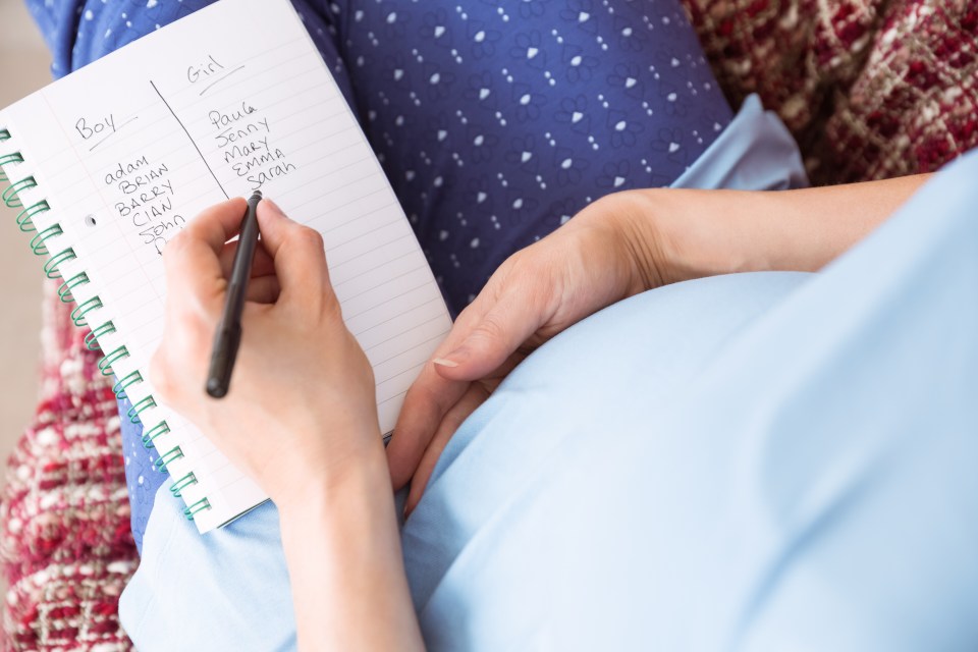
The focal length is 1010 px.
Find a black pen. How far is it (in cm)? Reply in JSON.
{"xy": [233, 305], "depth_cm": 40.8}
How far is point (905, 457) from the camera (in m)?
0.39
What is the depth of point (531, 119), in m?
0.61
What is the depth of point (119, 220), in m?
0.52
